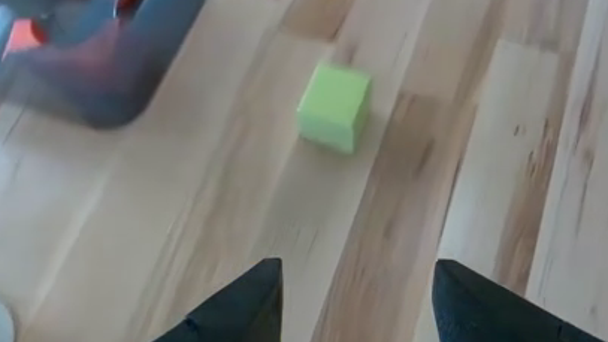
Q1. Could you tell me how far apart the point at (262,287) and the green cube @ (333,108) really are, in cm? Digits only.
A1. 15.8

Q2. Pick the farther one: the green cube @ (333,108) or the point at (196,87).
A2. point at (196,87)

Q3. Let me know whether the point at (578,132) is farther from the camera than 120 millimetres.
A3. yep

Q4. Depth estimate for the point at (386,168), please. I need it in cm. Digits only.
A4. 25.0

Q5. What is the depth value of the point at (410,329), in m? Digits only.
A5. 0.215

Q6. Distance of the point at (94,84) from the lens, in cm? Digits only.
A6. 24.5

